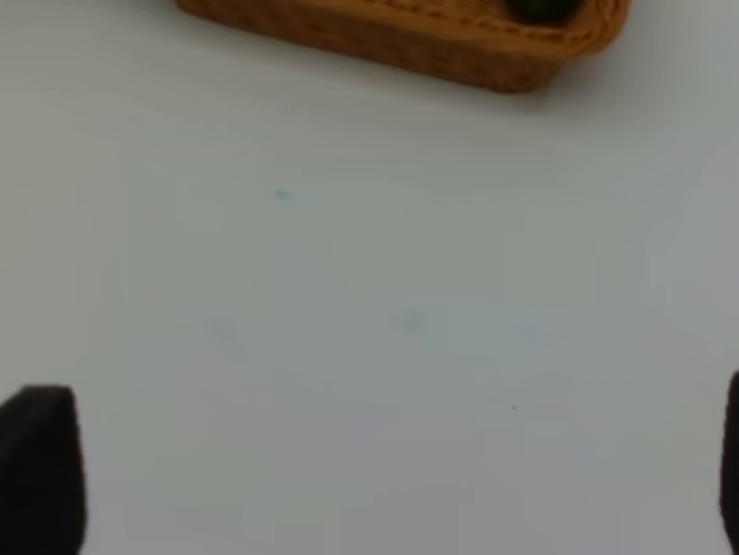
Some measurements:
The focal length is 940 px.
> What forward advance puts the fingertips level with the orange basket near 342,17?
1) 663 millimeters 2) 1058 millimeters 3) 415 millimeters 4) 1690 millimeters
3)
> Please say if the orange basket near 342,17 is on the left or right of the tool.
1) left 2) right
1)
